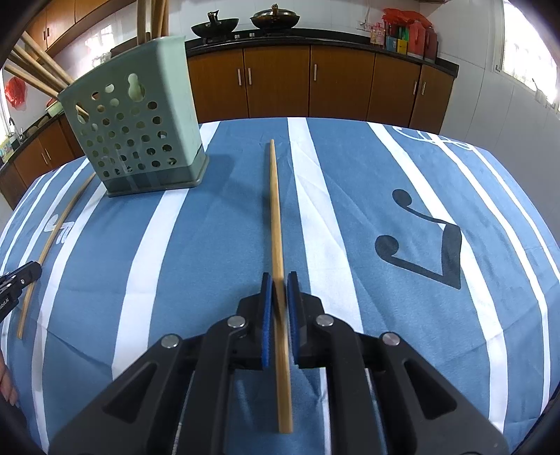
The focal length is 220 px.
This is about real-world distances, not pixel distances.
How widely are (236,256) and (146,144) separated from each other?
0.422ft

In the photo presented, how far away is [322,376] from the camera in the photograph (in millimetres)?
93

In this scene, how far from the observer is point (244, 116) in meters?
1.194

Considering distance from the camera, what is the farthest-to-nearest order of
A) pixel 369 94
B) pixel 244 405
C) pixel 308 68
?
pixel 369 94 > pixel 308 68 > pixel 244 405

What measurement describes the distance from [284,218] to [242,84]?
1210mm

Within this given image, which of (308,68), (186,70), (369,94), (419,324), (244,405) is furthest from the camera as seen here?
(369,94)

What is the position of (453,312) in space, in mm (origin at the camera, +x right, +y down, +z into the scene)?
(123, 60, 106)

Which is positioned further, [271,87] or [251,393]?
[271,87]

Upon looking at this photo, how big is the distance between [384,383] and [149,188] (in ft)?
0.776

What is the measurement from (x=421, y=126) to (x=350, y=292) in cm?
175.8

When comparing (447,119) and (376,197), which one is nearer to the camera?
(376,197)

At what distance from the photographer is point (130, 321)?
109mm

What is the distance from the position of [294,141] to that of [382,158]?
4.32 inches

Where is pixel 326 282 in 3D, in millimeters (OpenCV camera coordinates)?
(29, 34, 129)

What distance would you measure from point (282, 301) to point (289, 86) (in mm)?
1290

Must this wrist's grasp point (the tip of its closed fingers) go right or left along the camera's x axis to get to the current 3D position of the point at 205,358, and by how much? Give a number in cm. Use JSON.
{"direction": "left", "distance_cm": 2.4}

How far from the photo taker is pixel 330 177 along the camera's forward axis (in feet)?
0.652

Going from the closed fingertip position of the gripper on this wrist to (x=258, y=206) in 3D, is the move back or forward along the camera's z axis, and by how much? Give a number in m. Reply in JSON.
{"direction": "forward", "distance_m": 0.044}

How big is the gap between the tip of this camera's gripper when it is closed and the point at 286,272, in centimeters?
1.1

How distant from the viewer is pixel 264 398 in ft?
0.279

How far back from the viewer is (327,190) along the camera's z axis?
18.5 cm

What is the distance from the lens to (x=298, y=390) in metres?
0.088

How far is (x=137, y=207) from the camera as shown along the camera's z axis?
0.586 feet

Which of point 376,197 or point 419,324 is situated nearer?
point 419,324

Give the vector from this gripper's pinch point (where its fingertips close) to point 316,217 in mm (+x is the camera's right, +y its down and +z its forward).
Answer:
(27, -45, 36)

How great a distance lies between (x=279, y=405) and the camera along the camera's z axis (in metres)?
0.081

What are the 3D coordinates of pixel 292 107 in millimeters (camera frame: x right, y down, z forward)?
(81, -741, 1179)
